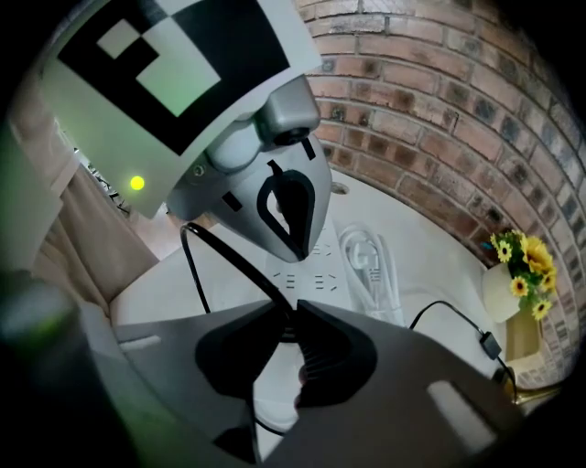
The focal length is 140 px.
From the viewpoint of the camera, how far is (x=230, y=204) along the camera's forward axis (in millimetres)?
98

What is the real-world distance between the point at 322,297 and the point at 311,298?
11mm

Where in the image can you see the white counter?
(427, 266)

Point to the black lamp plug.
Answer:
(284, 326)

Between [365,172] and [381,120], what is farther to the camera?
[365,172]

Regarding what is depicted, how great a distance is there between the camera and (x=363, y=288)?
0.464 feet

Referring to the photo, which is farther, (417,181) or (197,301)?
(417,181)

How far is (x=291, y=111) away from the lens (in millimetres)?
56

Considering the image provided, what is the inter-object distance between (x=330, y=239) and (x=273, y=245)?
0.271ft

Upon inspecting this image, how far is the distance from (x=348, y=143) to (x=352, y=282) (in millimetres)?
354

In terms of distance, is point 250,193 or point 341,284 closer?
point 250,193

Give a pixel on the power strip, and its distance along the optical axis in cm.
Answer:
(315, 273), 14.1 cm

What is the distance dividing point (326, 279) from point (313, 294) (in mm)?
22

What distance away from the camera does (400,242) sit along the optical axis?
21.5 centimetres

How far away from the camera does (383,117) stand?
22.5cm

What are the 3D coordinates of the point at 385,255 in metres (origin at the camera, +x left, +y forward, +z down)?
(-0.104, 0.137, 0.026)

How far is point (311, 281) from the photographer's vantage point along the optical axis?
0.14m

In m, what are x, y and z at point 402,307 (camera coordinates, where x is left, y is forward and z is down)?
(-0.145, 0.141, 0.100)

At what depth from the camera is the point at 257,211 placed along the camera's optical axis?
10.8cm

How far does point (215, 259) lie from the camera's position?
0.18 m
